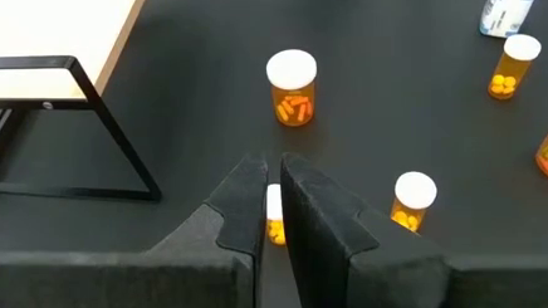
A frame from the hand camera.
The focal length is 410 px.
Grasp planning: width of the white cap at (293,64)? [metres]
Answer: 0.044 meters
